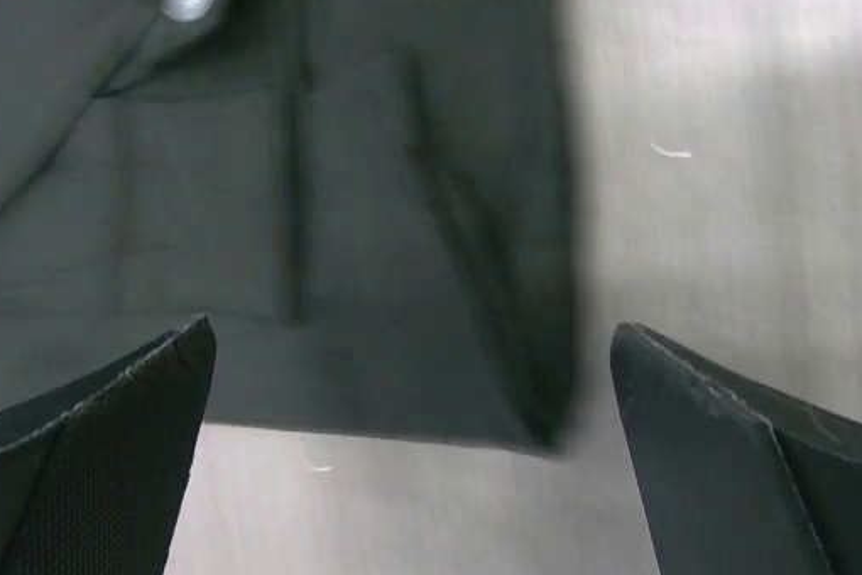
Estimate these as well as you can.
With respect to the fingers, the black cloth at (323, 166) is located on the left.
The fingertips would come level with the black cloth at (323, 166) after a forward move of 5.9 centimeters.
